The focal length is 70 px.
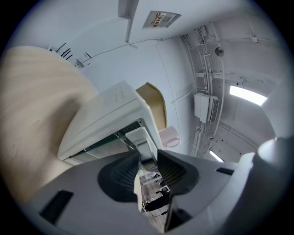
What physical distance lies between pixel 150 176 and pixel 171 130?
2.774 m

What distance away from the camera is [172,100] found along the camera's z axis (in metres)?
1.947

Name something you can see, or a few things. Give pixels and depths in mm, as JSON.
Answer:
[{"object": "white door handle", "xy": [139, 138], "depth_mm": 106}]

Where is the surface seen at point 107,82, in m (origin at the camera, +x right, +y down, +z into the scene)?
(-0.797, -0.714, 1.201)

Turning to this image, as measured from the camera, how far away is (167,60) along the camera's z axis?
1.402 metres

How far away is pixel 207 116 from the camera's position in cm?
183.5

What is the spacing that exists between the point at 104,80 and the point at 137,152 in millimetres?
1573

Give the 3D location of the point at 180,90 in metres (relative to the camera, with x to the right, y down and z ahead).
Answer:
(1.026, -0.807, 1.895)

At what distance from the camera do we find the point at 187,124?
104.53 inches

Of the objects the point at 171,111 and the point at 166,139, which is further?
the point at 171,111

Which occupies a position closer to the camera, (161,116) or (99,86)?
(161,116)

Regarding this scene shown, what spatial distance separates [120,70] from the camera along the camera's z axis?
1.199 m

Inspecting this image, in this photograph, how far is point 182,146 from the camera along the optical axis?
132.75 inches

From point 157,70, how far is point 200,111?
189.6 centimetres

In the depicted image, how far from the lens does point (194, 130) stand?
309.2 cm

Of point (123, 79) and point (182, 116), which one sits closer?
point (123, 79)

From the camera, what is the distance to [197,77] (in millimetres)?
1697

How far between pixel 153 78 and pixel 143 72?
28.1cm
